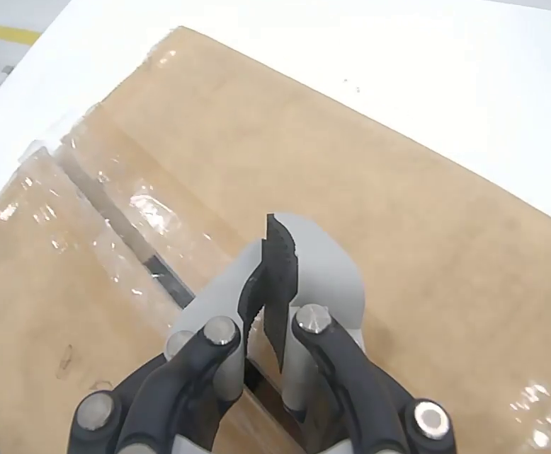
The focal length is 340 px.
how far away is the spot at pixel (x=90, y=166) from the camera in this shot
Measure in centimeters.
20.9 cm
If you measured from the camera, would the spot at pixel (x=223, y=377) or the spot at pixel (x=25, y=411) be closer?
the spot at pixel (x=223, y=377)
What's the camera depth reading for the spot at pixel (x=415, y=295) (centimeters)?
12.7 cm
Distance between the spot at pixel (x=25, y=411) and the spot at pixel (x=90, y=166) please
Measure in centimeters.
13.9 cm
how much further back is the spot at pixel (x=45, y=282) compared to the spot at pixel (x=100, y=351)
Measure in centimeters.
2.7 cm
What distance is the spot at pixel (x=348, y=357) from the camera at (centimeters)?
7.5 cm
